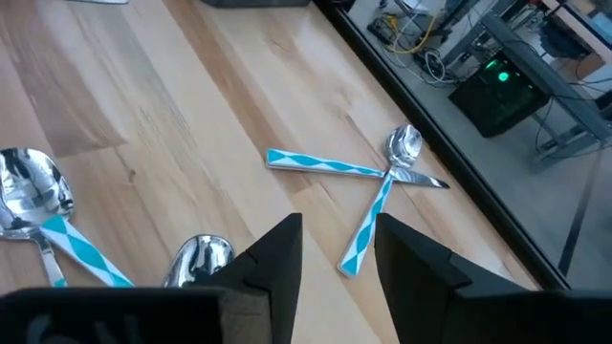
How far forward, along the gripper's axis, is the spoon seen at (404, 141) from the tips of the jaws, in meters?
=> about 0.24 meters
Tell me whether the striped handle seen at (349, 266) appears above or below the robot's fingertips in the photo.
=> below
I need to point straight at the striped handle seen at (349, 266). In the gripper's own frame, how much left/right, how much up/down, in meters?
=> right: 0.02 meters, down: 0.09 meters
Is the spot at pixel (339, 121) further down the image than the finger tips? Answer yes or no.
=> no
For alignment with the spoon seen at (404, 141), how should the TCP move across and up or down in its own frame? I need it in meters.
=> right: 0.09 meters, down: 0.03 meters
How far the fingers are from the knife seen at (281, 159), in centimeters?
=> about 16 centimeters
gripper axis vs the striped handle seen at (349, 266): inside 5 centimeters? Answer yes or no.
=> no
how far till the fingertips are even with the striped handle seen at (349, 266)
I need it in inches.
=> about 4 inches
